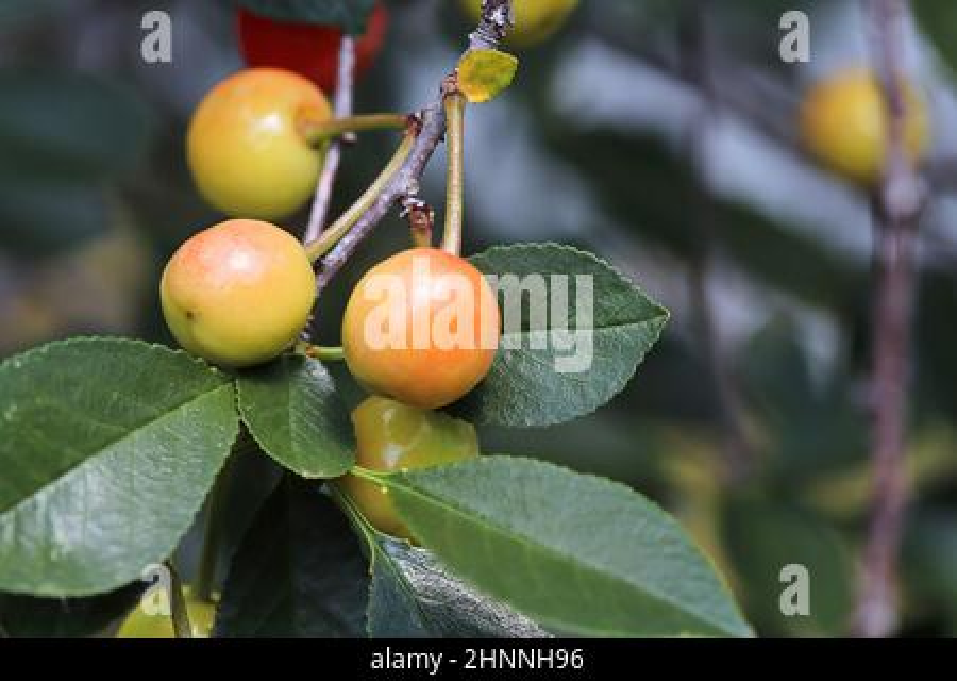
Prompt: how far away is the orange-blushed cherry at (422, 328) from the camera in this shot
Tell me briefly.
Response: Roughly 297 mm.

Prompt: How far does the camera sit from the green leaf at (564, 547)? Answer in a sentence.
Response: It's about 281 mm away.

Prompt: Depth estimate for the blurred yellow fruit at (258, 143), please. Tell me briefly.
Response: 355 mm, roughly.

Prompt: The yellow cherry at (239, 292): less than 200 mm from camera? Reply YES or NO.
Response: NO

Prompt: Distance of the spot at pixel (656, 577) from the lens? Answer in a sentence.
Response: It's about 276 mm away.

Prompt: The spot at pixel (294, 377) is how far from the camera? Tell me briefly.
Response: Estimated at 310 mm.

